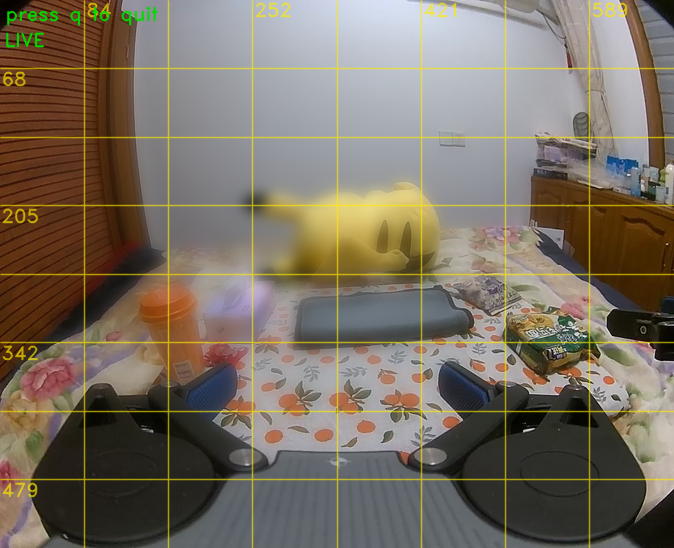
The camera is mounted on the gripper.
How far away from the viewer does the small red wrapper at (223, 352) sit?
It's roughly 47.1cm from the lens.

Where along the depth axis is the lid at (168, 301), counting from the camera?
Looks like 35.8cm.

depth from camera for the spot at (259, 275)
Its depth is about 90.9cm.

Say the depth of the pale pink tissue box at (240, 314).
That's 50.7cm.

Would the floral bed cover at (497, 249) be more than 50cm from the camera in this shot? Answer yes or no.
Yes

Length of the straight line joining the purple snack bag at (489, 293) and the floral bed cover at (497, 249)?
It's about 50.8cm.

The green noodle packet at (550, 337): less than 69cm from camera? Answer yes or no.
Yes

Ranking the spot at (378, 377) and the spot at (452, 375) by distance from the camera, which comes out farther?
The spot at (378, 377) is further.

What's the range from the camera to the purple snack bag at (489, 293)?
I'd say 59.9cm.

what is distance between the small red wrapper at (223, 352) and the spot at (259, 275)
My estimate is 46.4cm.

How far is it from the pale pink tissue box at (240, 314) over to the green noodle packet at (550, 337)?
About 50.4cm, straight-line.

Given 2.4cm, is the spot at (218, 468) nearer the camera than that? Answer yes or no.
No

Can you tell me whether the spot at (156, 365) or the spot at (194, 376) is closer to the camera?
The spot at (194, 376) sits closer.

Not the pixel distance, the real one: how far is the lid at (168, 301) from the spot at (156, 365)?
Roughly 18.9cm.

